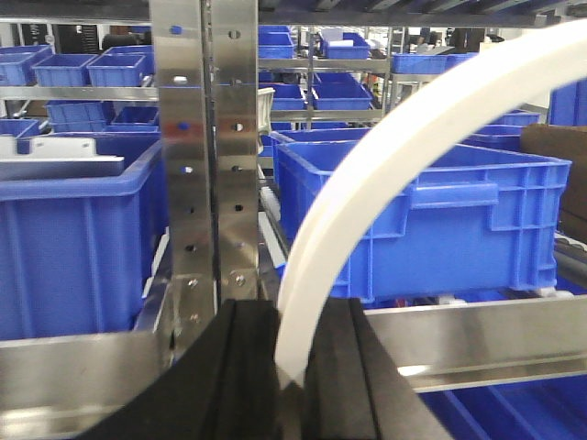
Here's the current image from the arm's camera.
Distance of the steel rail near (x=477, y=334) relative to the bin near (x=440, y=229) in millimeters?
The distance is about 124 mm.
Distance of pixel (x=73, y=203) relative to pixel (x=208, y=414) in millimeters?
The distance is about 395 mm.
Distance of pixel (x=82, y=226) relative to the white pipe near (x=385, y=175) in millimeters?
The distance is about 403 mm.
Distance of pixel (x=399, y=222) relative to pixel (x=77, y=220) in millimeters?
The distance is about 337 mm.
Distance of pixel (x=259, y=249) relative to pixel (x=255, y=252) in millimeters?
The distance is about 9 mm.
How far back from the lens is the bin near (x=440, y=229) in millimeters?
About 536 mm from the camera.
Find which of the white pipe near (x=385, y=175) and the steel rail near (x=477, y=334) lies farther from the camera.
the steel rail
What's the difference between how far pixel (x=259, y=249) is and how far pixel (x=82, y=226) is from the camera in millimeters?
It's 143 mm farther away.
